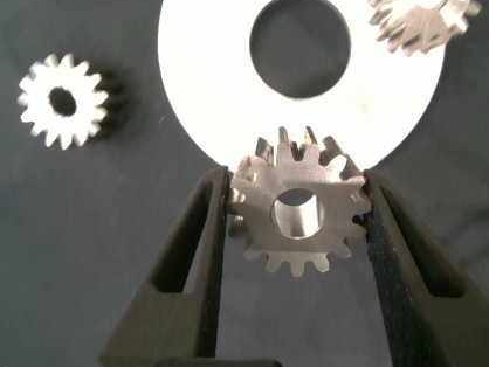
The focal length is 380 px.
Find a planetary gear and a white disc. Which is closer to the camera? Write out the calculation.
Planetary gear: at (421, 7), depth: about 15.3 cm
White disc: at (232, 111), depth: about 19.1 cm
Depths: 15.3 < 19.1
Answer: planetary gear
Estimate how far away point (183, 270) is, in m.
0.090
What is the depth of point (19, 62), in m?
0.197
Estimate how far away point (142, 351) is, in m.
0.067
